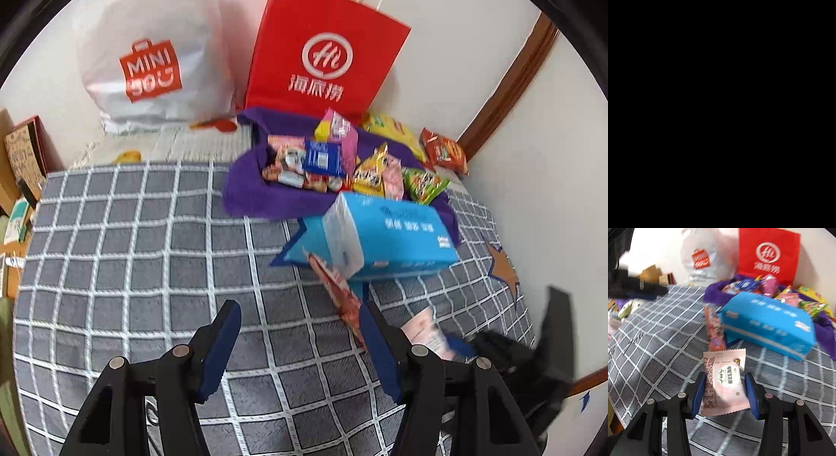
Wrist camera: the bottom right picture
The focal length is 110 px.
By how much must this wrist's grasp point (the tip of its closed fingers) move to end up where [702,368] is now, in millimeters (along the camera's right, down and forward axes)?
(-34, -3, 28)

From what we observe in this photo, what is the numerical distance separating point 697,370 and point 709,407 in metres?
0.067

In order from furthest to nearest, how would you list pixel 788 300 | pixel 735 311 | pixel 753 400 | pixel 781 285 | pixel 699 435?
pixel 781 285, pixel 788 300, pixel 735 311, pixel 699 435, pixel 753 400

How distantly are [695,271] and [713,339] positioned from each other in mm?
426

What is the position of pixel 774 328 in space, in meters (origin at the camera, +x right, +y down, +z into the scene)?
(0.073, -0.019, 0.138)

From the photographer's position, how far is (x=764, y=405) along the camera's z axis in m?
0.063

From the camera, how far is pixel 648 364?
0.156 m

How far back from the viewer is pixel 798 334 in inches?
4.87

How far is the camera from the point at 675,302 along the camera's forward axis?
1.009 feet

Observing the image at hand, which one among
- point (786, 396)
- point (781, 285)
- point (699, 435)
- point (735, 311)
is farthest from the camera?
point (781, 285)

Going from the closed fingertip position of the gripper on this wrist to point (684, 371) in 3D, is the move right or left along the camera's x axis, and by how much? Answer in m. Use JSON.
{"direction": "left", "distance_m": 0.061}

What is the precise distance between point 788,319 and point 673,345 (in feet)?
0.661

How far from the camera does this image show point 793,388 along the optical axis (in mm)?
125

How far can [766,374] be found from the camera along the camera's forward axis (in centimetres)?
14.5

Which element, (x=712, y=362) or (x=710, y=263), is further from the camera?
(x=710, y=263)

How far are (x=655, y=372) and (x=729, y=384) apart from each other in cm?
12.6

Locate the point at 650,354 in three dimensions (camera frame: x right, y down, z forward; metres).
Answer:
(-0.136, 0.021, 0.172)

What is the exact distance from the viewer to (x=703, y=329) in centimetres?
21.2

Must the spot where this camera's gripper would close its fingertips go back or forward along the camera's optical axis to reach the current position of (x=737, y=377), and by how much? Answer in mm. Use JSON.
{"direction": "back", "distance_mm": 26}

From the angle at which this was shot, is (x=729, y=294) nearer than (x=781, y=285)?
Yes

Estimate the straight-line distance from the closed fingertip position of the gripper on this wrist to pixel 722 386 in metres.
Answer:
0.030

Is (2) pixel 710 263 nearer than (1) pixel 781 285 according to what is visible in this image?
No

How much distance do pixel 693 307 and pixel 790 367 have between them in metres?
0.268

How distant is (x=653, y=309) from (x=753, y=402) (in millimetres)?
375

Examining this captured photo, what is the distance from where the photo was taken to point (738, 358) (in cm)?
12.4

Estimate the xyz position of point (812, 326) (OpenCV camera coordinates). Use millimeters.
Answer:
(150, -29, 133)

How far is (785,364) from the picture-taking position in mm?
152
